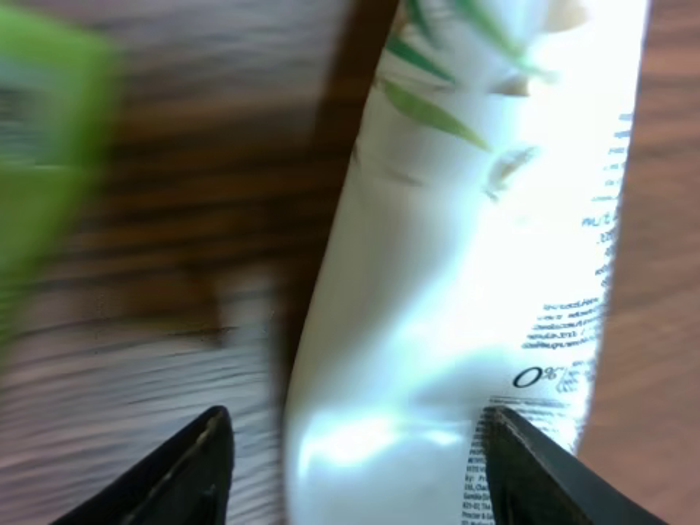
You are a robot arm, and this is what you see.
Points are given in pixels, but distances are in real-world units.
As the crow flies, the spot at pixel column 114, row 423 to the spot at pixel column 289, row 209 is 67 millimetres.
The spot at pixel column 289, row 209 appears at a camera distance of 109 millimetres.
The spot at pixel column 114, row 423 appears at a camera distance of 114 millimetres.
Of the pair the spot at pixel column 44, row 45 and the spot at pixel column 13, row 336, the one farther out is the spot at pixel column 13, row 336.
The spot at pixel column 117, row 467 appears at a camera distance of 118 millimetres.
From the viewpoint of this photo, the spot at pixel column 276, row 325 is 117 millimetres away.
The distance between the lens and the spot at pixel column 280, row 250 is 111 millimetres.
